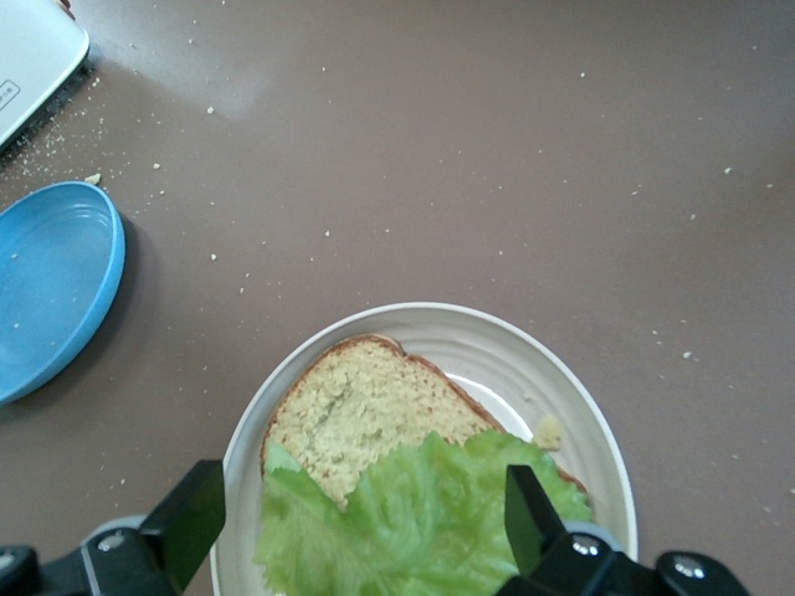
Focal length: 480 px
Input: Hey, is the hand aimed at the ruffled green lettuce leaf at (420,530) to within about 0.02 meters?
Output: no
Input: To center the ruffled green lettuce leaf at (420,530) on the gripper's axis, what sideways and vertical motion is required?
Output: right: 0.019 meters and down: 0.042 meters
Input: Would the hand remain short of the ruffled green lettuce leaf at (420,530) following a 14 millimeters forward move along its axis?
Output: yes
